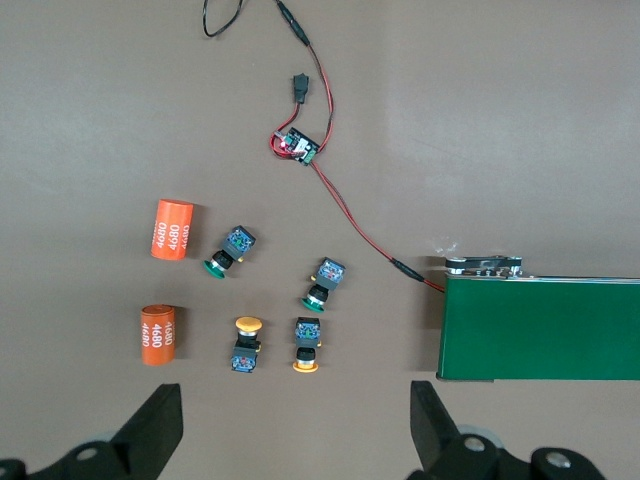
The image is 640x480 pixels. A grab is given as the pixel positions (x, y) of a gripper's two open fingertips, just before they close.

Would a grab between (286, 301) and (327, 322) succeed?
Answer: No

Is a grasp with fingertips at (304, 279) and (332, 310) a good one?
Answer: Yes

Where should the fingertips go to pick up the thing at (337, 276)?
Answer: [[307, 275], [338, 290]]

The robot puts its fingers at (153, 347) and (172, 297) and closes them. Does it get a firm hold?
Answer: No

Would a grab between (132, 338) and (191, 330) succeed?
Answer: Yes

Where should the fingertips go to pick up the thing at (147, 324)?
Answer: [[135, 328], [189, 334]]

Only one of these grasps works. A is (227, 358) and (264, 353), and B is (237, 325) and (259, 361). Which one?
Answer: A

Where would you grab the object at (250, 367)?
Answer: [[229, 339], [267, 344]]

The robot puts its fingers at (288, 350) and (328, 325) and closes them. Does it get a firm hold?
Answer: Yes

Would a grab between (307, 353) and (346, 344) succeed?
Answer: No

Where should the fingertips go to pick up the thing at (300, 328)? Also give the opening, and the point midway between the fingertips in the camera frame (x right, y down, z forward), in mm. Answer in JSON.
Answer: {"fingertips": [[290, 341], [326, 343]], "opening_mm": 55, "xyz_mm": [-23, 152, 604]}

